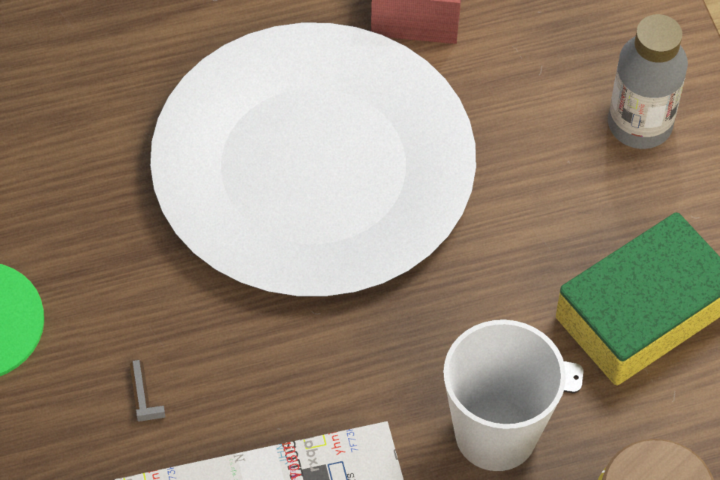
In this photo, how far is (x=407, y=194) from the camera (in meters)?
1.536

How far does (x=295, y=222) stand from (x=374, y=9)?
0.556 ft

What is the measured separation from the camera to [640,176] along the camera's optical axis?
1.553 m

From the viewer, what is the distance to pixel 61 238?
152.3 centimetres

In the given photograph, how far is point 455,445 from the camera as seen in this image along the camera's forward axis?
4.749 ft

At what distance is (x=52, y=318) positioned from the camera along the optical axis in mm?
1491

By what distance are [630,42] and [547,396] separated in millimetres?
258

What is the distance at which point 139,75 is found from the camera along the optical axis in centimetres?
159.2

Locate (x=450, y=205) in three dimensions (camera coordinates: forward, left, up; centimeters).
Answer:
(152.2, -6.1, 2.3)

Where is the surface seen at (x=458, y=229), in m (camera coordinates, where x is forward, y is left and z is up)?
(1.530, -0.067, 0.007)

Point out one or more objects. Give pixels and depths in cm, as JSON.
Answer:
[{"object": "bottle", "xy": [648, 84], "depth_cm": 150.1}, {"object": "hex key", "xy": [142, 394], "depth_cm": 145.5}]

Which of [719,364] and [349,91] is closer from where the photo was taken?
[719,364]

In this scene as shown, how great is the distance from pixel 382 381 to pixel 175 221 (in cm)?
17.8

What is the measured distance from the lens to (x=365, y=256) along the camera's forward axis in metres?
1.506

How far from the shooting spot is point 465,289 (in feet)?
4.941

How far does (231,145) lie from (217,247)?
8.8 cm

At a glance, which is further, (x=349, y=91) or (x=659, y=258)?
(x=349, y=91)
